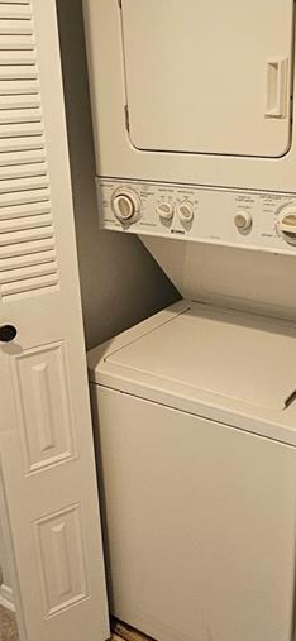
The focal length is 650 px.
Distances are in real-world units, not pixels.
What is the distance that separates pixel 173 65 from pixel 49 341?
0.68 meters

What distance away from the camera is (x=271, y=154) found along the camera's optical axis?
1.31 meters

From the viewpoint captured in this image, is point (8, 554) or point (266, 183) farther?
point (8, 554)

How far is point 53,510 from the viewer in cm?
165

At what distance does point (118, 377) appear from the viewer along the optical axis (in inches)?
61.8

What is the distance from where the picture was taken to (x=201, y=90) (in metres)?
1.36

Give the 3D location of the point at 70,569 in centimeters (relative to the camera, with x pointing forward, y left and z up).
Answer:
(174, 20, -66)

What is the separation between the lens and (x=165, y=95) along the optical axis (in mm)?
1417

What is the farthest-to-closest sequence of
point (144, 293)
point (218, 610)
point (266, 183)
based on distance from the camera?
1. point (144, 293)
2. point (218, 610)
3. point (266, 183)

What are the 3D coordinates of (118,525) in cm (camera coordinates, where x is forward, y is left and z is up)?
(177, 8, -55)

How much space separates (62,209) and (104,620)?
1164 mm

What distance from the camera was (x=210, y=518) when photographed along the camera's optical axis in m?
1.53

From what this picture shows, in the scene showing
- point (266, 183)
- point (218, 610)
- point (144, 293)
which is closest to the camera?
point (266, 183)

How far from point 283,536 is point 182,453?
0.29m

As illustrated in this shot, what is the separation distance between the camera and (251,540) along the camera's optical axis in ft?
4.85

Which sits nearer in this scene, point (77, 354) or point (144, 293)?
point (77, 354)

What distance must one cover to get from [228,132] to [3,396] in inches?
30.3

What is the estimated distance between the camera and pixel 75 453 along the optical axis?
164 centimetres

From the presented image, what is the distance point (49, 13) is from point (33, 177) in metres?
0.34

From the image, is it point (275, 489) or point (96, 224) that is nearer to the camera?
point (275, 489)

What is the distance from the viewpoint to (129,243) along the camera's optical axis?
1.92m

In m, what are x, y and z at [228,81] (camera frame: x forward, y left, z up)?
(1.32, -0.17, 0.49)

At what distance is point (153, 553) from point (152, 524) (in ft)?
0.31
